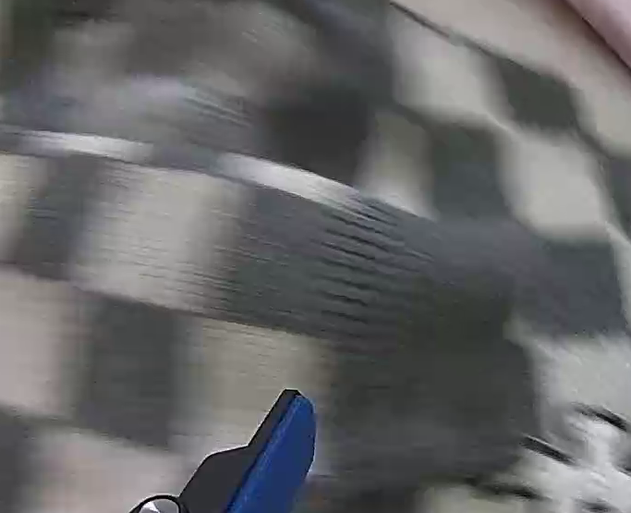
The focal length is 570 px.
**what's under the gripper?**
grey and white checked fabric

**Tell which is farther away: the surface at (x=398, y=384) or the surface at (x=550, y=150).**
The surface at (x=550, y=150)

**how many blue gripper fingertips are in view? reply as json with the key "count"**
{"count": 1}

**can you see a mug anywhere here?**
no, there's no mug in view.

